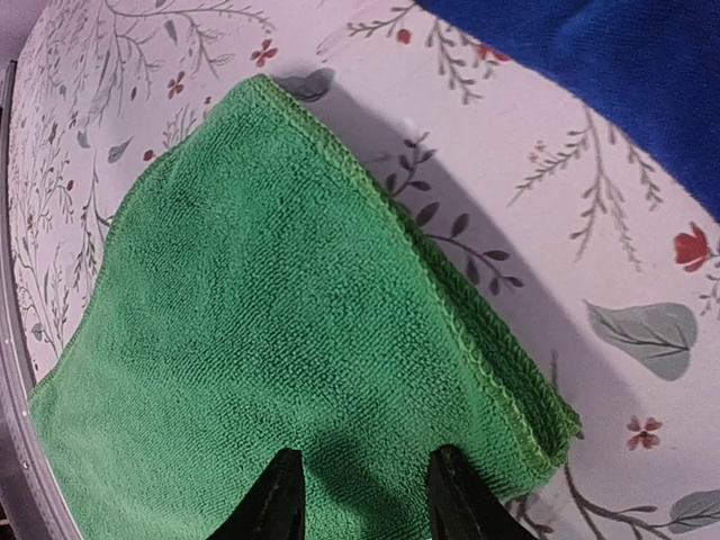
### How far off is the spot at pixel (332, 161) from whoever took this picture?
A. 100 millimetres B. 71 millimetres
A. 100 millimetres

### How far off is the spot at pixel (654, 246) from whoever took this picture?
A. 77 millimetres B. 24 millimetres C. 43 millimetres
A. 77 millimetres

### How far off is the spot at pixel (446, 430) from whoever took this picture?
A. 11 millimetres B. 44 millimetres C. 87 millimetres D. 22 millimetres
C. 87 millimetres

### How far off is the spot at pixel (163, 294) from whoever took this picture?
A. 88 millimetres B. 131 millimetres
B. 131 millimetres

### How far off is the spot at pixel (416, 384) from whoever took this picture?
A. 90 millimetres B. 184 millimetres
A. 90 millimetres

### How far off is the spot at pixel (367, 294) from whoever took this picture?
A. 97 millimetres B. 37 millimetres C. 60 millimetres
A. 97 millimetres

